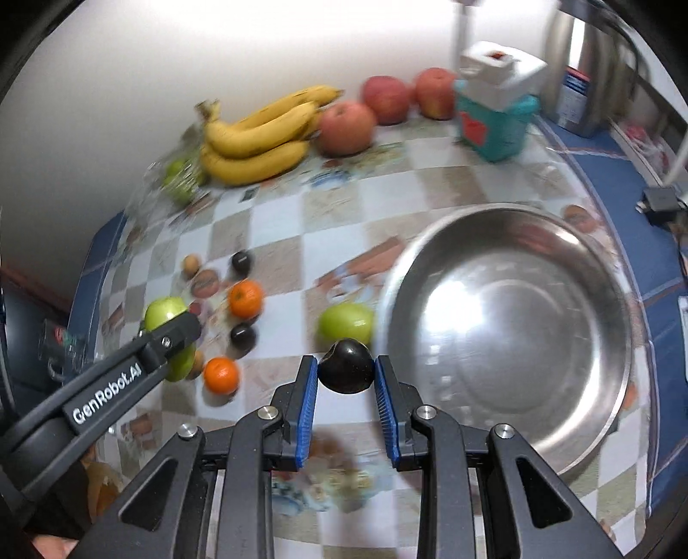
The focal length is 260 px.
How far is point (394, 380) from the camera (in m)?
0.097
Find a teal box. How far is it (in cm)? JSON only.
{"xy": [495, 134], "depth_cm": 21.1}
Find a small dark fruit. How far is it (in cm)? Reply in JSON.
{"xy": [242, 336], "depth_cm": 22.6}
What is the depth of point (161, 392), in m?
0.253
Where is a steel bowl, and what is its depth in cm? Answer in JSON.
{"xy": [502, 313], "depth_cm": 19.4}
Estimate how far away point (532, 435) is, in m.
0.150
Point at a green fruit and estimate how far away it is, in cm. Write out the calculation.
Pixel: (345, 319)
Endpoints: (318, 321), (372, 324)
Span in the image = sqrt((372 - 318)^2 + (324 - 321)^2) = 54 px
True span: about 4.2 cm
Distance = focal length * true span / span in the image = 260 * 4.2 / 54 = 20.2 cm
